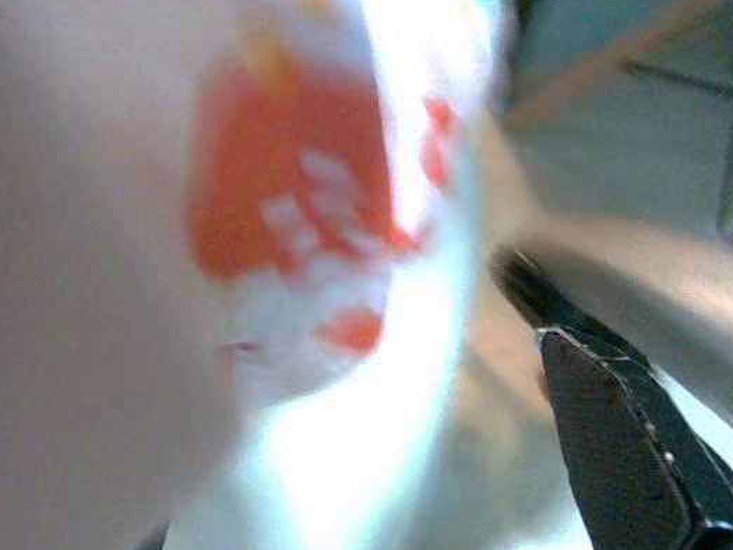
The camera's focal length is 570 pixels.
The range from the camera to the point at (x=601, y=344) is 99 mm.
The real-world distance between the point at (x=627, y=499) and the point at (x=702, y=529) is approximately 14 mm.
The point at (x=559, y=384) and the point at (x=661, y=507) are 39 mm apart.
